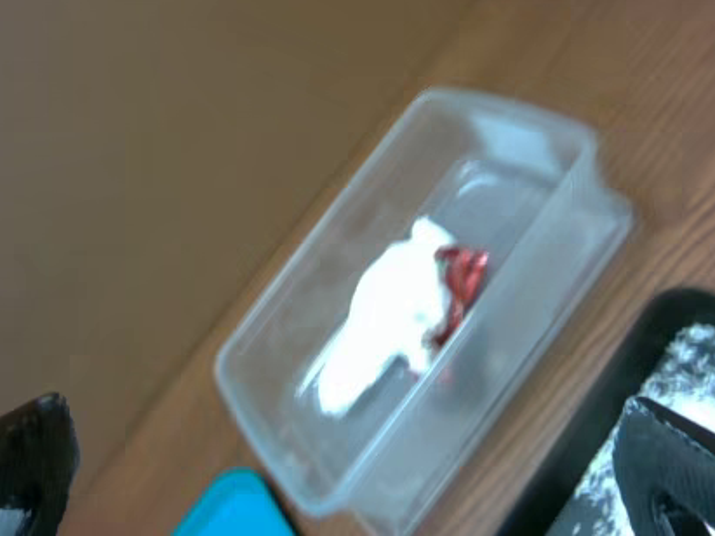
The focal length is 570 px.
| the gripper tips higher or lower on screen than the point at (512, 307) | lower |
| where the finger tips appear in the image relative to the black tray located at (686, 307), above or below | below |
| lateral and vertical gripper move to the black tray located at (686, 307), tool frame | right by 21.9 cm / down by 12.9 cm |
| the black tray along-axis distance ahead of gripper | 23.5 cm |
